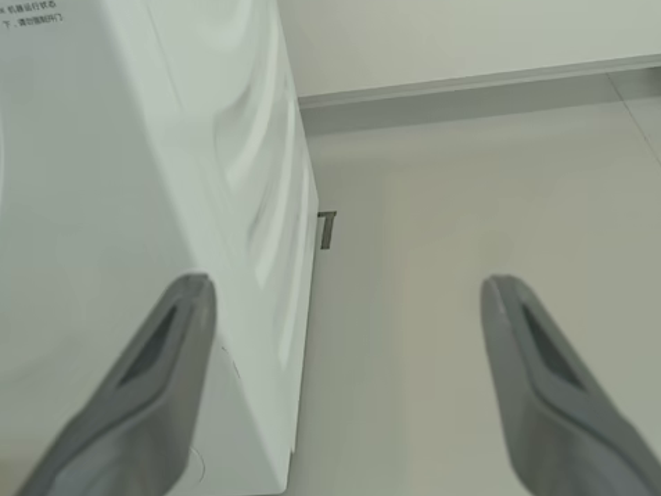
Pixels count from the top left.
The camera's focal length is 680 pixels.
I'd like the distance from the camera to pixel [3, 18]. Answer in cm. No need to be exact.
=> 28 cm, roughly.
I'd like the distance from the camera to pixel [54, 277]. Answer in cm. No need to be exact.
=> 35 cm, roughly.
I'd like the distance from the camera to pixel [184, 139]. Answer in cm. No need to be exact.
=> 35 cm, roughly.
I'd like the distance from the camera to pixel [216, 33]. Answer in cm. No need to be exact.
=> 44 cm, roughly.
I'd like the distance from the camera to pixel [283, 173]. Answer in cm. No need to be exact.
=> 61 cm, roughly.
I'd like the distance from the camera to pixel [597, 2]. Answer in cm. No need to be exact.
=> 82 cm, roughly.
